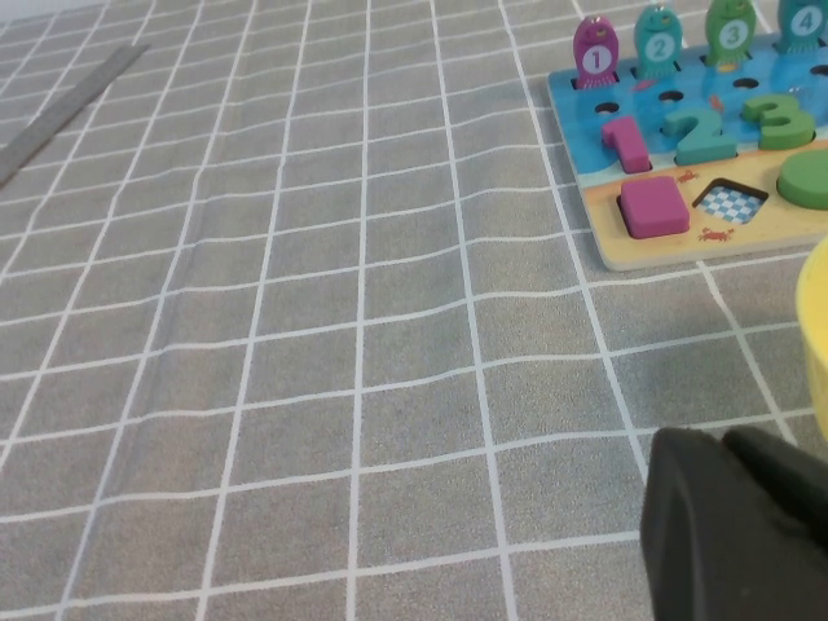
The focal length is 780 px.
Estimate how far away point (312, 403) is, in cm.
30.1
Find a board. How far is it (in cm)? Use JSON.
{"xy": [740, 214], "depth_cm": 33.2}
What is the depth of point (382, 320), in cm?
32.9
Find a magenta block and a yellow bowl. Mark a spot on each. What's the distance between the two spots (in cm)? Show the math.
Magenta block: at (653, 207), depth ≈ 33.2 cm
Yellow bowl: at (809, 309), depth ≈ 23.4 cm
Difference across the image ≈ 4.7 cm
Depth difference = 33.2 − 23.4 = 9.8 cm
Total distance = √(difference across the image² + depth difference²) = √(4.7² + 9.8²) = 10.9 cm
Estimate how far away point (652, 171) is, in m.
0.364
